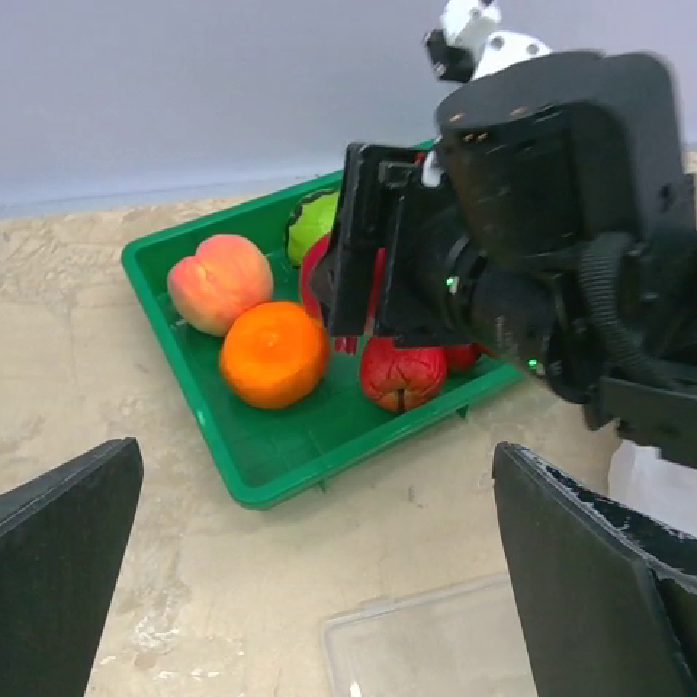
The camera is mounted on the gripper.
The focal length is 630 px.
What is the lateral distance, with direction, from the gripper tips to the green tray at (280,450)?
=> left by 1.7 in
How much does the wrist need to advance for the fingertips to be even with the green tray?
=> 7.1 in
